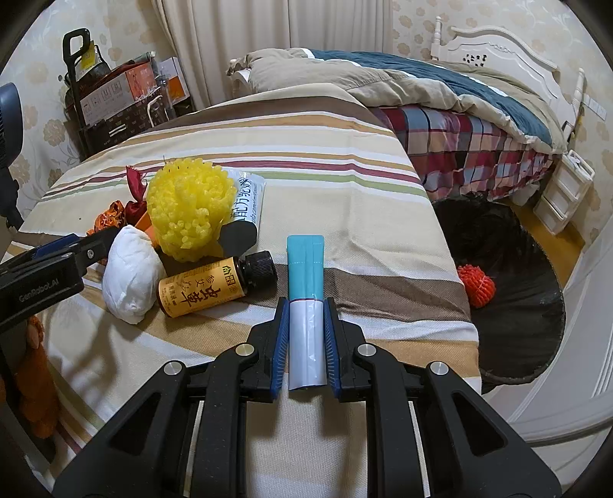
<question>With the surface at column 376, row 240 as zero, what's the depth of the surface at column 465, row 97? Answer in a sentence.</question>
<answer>The gap is 26.9 centimetres.</answer>
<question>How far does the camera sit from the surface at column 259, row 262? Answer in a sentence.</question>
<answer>The camera is 12.8 centimetres from the surface at column 259, row 262.</answer>
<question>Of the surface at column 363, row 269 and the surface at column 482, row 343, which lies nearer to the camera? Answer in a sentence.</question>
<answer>It's the surface at column 363, row 269.</answer>
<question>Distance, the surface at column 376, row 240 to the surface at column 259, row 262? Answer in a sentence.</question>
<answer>The distance is about 7.8 centimetres.</answer>
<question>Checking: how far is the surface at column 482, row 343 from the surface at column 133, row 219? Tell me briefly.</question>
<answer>Roughly 44.4 centimetres.</answer>
